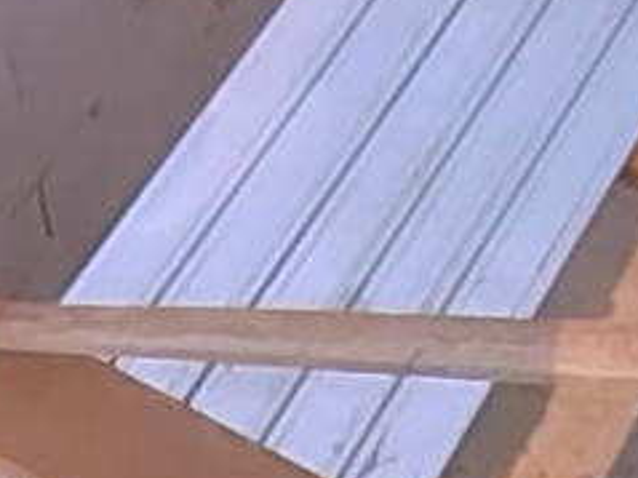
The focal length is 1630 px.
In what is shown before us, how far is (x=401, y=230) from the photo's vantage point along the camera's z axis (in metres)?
1.646

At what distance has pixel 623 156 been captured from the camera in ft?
5.329

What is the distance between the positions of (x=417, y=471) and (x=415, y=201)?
313 mm

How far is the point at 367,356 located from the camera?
0.968 metres

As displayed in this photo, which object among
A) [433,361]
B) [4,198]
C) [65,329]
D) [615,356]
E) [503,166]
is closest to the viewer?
[615,356]

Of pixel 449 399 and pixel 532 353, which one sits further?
pixel 449 399

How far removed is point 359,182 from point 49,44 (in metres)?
0.830

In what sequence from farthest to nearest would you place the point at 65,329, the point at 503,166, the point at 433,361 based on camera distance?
the point at 503,166 → the point at 65,329 → the point at 433,361

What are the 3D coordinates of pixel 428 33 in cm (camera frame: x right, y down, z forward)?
(11.3, -21.2, 168.3)

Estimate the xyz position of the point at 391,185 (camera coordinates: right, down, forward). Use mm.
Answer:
(73, -54, 1658)

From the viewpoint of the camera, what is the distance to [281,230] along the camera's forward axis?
1.657m

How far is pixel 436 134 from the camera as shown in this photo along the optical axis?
166.3 cm

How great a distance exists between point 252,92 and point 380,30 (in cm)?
15.0

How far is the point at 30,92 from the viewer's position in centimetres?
234.7

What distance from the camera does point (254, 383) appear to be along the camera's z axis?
4.709ft

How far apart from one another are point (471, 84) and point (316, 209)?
0.667ft

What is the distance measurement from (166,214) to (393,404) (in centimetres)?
37.1

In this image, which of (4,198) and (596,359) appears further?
(4,198)

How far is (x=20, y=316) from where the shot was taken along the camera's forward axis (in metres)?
1.200

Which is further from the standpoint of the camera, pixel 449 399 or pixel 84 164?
pixel 84 164

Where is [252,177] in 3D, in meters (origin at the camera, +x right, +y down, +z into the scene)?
(-0.068, -0.063, 1.664)

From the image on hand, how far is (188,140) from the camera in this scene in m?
1.674

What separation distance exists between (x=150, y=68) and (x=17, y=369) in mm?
1421
